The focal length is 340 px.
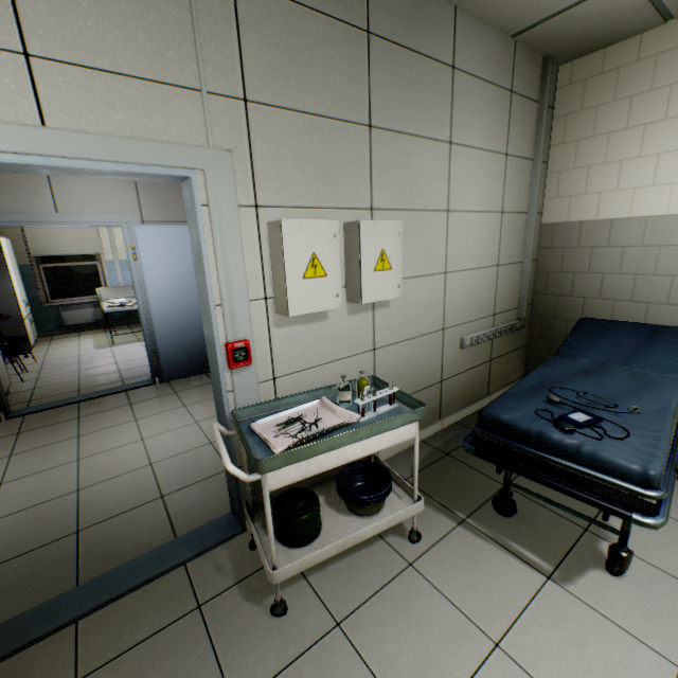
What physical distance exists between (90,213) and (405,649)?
4.81m

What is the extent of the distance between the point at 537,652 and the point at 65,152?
111 inches

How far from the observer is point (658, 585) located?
1714 millimetres

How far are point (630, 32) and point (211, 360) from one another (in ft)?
13.6

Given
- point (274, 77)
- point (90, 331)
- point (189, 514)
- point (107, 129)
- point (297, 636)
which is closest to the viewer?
point (107, 129)

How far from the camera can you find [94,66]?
1.32m

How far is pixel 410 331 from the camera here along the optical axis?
2.72 m

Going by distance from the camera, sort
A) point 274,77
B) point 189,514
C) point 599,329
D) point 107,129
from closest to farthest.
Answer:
1. point 107,129
2. point 274,77
3. point 189,514
4. point 599,329

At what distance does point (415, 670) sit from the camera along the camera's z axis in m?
1.42

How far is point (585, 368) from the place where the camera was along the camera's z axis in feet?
7.79

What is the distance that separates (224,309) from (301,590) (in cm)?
152

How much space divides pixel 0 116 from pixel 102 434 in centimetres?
303

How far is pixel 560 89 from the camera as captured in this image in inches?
129

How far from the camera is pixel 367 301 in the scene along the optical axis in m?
2.17

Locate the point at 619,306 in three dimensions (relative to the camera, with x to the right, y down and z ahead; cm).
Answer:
(268, -31, 325)

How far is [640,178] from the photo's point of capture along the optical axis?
2.96 meters

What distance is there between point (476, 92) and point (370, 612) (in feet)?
11.6

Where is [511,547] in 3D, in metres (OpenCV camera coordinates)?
(1.00, 1.20, 1.96)

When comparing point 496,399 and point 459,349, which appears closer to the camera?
point 496,399

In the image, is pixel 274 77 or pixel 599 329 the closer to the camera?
pixel 274 77

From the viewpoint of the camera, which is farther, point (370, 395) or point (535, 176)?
point (535, 176)

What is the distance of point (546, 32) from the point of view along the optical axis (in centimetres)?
271

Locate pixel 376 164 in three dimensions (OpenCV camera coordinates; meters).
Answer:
(0.25, -1.14, 2.21)
